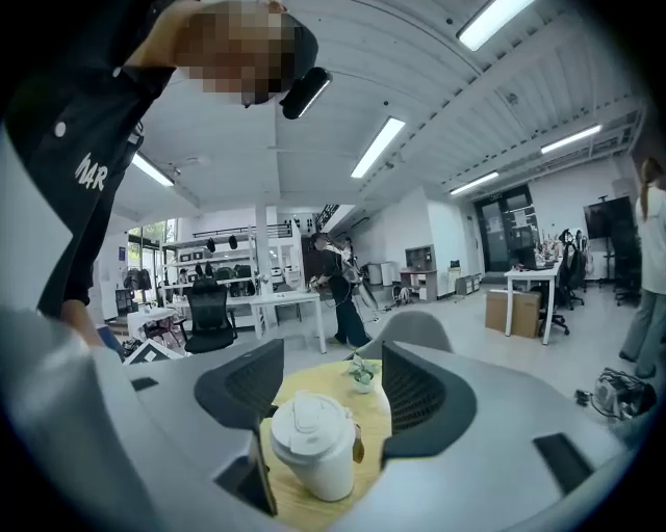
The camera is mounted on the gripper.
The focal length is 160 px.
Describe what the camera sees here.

A wide fisheye view of a gripper around a lidded white cup on a small wooden-looking table with a potted plant, in an open workspace with desks, chairs and a few people.

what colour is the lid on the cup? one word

White

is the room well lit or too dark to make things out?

It's well lit, with bright strip lights on the ceiling.

Which is closer to where the photo was taken from, the spot at (409,251) or the spot at (251,205)?

the spot at (251,205)

How far into the scene is the grey chair at (417,331), counting from the camera, in m?

approx. 0.69 m

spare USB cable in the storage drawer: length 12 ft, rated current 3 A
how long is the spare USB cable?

The spare USB cable is 12 ft long.

